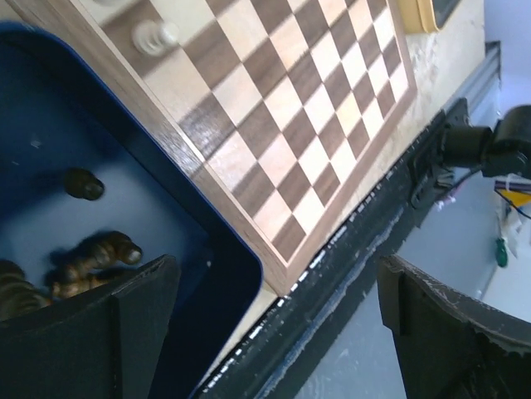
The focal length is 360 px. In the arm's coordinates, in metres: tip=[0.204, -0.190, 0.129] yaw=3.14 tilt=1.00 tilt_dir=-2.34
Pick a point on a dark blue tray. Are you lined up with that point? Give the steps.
Dark blue tray: at (35, 114)
Where the gripper would land if lowered straight down: (152, 219)
Offset right in the picture ≈ -0.056 m
Offset up in the picture ≈ 0.062 m
Picture right, in the arm's axes = (cos(yaw), sin(yaw)) = (cos(3.14), sin(3.14)) = (-1.000, 0.002)
Picture up, in the arm's axes = (-sin(yaw), cos(yaw)) = (-0.002, -1.000)
Move = offset right × picture right + offset up × picture up = -0.056 × (-1.000, 0.002) + 0.062 × (-0.002, -1.000) = (0.056, -0.062) m
New position = tip + move = (0.204, -0.190) + (0.056, -0.062) = (0.260, -0.252) m
Length of the move = √(0.056² + (-0.062)²) = 0.084 m
Lined up (within 0.02 m)? 0.084 ≥ 0.02, so no
